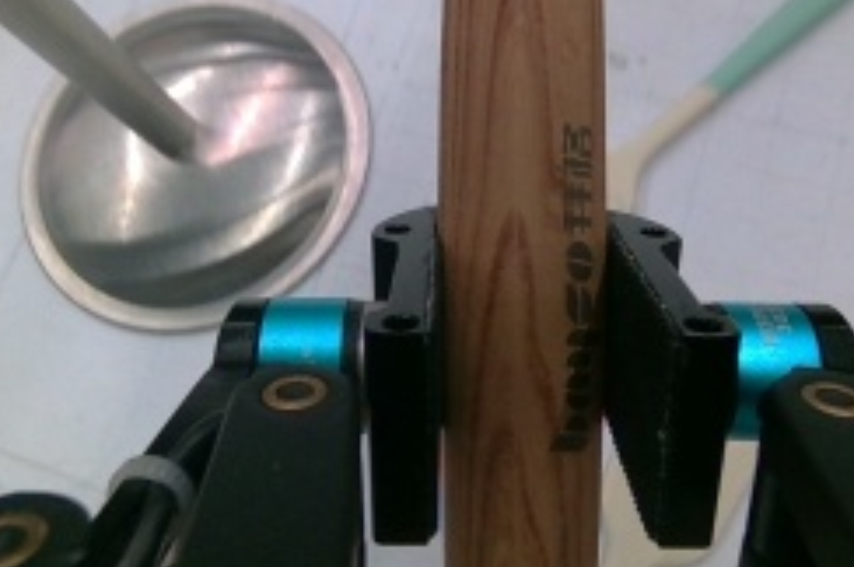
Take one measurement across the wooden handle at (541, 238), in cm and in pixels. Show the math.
True size: about 1.9 cm
Edges: (442, 238), (603, 238)
Apparent size = 603 - 442 = 161 px
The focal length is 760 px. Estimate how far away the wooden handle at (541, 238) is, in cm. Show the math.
Depth = focal length * true size / apparent size = 760 * 1.9 / 161 = 9.0 cm
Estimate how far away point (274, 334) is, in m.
0.077
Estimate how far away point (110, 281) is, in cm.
29.3
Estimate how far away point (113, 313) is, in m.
0.291
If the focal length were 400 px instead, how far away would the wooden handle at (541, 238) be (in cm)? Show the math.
Depth = focal length * true size / apparent size = 400 * 1.9 / 161 = 4.7 cm
